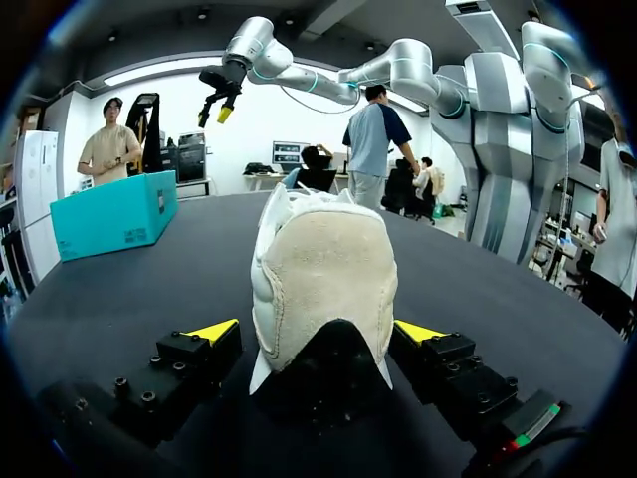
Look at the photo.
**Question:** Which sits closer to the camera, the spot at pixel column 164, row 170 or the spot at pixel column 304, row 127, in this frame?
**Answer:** The spot at pixel column 164, row 170.

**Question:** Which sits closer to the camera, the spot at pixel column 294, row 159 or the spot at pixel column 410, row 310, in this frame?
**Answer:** The spot at pixel column 410, row 310.

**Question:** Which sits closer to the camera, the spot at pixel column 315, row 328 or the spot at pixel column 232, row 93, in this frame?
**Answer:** The spot at pixel column 315, row 328.

